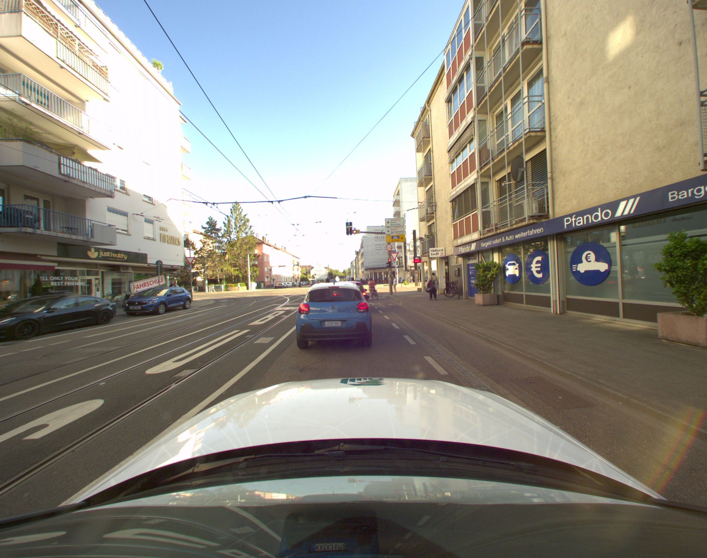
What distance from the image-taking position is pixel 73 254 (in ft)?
47.5

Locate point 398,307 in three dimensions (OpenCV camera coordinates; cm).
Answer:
(207, 155, 1369)

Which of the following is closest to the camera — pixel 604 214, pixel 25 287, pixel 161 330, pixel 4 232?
pixel 604 214

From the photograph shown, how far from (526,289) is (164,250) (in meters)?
25.2

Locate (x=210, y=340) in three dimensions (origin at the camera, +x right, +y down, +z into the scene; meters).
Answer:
(-3.92, 1.66, 7.00)

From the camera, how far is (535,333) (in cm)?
601

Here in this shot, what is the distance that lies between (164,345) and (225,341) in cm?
146

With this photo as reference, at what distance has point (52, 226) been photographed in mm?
14610

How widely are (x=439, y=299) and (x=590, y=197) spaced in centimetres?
879

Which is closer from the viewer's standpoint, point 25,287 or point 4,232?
point 4,232

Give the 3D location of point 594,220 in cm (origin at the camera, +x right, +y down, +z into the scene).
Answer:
(576, -137, 646)

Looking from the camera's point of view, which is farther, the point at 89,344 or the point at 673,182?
the point at 89,344

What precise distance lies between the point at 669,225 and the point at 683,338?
571 centimetres

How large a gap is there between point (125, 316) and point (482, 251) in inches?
760

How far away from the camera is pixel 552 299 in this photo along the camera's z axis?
330 inches

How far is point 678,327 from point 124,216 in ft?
84.4

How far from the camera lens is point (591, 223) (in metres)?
6.52

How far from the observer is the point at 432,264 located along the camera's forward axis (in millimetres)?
21062

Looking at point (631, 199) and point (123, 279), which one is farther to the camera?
point (123, 279)

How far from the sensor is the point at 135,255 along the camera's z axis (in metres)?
18.7

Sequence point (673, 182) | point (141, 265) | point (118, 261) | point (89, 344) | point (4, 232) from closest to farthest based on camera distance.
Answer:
point (673, 182) < point (89, 344) < point (4, 232) < point (118, 261) < point (141, 265)

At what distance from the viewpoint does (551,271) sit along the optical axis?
831 cm

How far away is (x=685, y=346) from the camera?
4.42 metres
